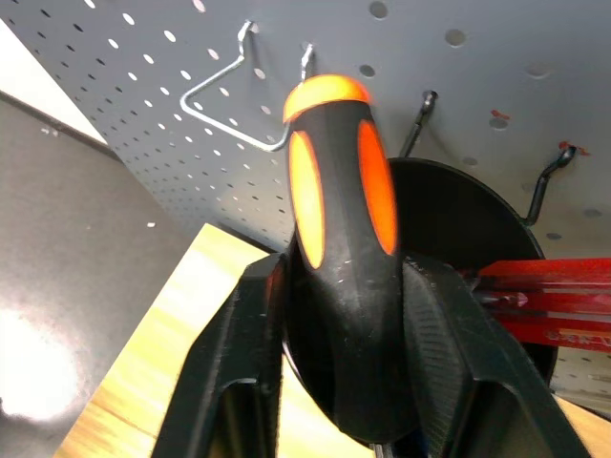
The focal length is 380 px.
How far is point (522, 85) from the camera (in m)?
0.132
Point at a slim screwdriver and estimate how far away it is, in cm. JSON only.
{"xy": [343, 267], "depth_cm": 8.9}
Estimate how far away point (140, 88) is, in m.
0.266
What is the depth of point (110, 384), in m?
0.374
